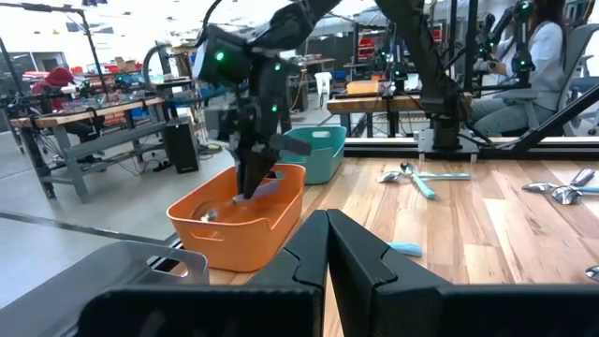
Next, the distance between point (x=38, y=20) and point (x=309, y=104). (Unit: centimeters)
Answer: 390 cm
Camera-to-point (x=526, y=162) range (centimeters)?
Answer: 63 cm
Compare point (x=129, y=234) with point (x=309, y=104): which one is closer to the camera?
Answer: Point (x=129, y=234)
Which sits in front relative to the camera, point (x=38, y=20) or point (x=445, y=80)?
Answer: Point (x=445, y=80)
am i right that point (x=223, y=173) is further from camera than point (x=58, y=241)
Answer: No
